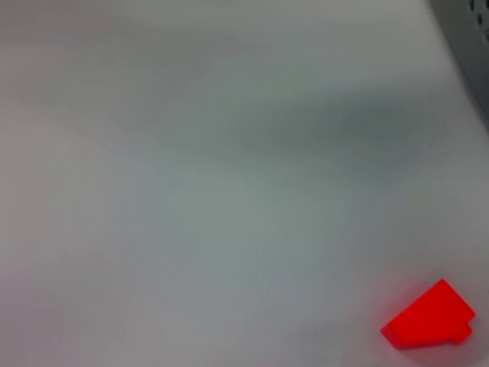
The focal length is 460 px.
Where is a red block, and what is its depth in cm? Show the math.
Pixel: (437, 319)
Edges: (406, 347), (463, 300)
Apparent size = √((463 − 406)² + (347 − 300)²) = 74 px
Actual size ≈ 3.1 cm
Depth = focal length × actual size ÷ apparent size = 460 × 3.1 ÷ 74 = 19.3 cm
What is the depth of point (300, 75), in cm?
27.5
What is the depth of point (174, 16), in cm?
30.1
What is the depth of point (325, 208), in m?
0.235
